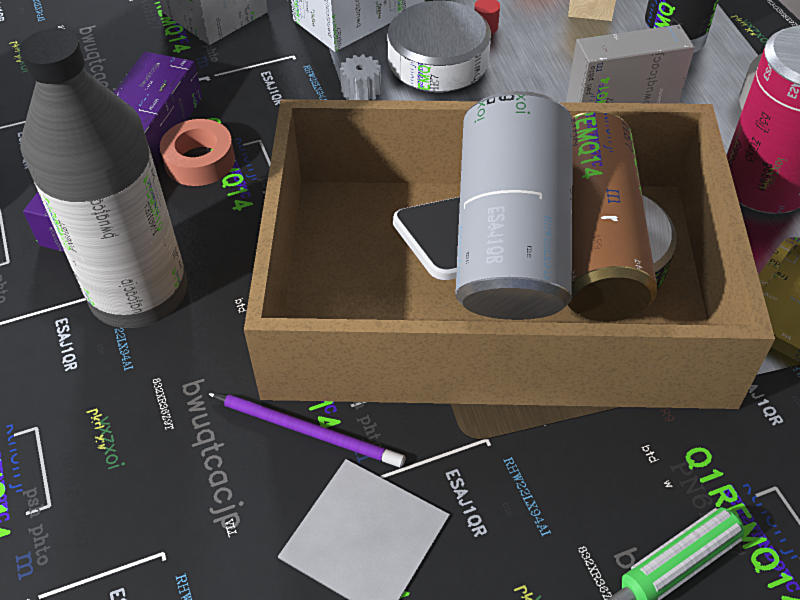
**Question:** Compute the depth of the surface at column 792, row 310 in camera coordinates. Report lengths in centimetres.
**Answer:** 63.3 centimetres

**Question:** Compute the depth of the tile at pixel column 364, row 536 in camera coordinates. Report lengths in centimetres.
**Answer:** 53.9 centimetres

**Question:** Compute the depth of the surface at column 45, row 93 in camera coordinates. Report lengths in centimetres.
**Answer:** 50.6 centimetres

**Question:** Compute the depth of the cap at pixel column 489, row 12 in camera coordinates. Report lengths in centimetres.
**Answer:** 80.8 centimetres

